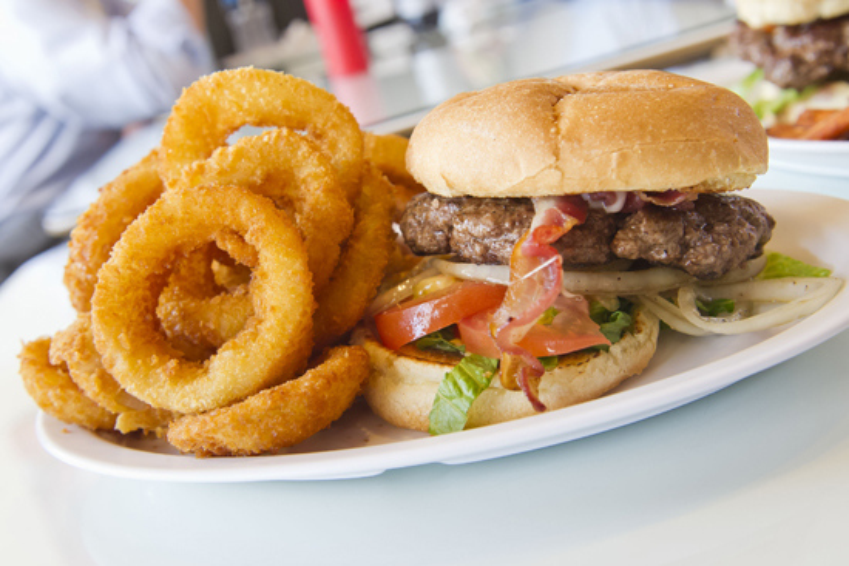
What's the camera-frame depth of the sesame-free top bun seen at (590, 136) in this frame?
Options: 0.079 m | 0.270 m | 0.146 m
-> 0.270 m
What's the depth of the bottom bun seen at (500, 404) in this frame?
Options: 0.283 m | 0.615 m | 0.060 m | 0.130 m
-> 0.283 m
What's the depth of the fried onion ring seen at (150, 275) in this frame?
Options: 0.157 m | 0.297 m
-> 0.297 m
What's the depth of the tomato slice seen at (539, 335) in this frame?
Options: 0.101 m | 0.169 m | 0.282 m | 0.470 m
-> 0.282 m
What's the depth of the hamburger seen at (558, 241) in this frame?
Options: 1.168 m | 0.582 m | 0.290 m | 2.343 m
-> 0.290 m
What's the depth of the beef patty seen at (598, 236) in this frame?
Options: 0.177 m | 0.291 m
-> 0.291 m
